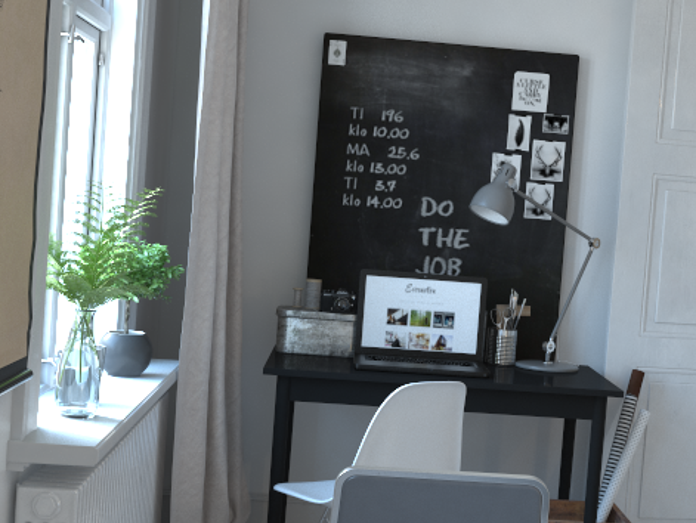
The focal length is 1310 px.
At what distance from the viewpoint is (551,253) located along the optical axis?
4870 millimetres

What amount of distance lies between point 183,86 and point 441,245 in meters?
1.11

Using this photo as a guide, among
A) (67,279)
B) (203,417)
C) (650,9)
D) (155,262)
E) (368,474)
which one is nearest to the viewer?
(368,474)

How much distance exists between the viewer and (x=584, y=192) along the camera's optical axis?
194 inches

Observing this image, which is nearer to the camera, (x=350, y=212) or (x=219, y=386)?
(x=219, y=386)

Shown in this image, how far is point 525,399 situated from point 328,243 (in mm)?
1046

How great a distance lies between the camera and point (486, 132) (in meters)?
4.85

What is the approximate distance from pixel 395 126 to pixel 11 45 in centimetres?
251

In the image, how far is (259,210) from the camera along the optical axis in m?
4.92

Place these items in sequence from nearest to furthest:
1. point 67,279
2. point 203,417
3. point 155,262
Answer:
point 67,279, point 155,262, point 203,417

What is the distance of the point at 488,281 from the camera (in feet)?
16.0

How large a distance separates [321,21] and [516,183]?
3.32 feet

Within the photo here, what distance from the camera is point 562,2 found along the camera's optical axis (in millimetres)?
4882

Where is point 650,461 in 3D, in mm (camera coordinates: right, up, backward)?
(1133, -750, -4820)

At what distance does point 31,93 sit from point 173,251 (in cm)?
232

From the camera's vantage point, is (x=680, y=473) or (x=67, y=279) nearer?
(x=67, y=279)

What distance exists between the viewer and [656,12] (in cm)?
472

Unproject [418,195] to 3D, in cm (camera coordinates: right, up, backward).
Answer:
(26, 24, -486)

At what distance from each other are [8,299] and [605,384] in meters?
2.30

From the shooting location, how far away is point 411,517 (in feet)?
8.44

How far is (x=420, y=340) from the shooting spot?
180 inches

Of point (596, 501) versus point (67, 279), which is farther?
point (596, 501)

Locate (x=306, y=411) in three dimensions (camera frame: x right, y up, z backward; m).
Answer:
(-0.15, -0.56, -4.96)
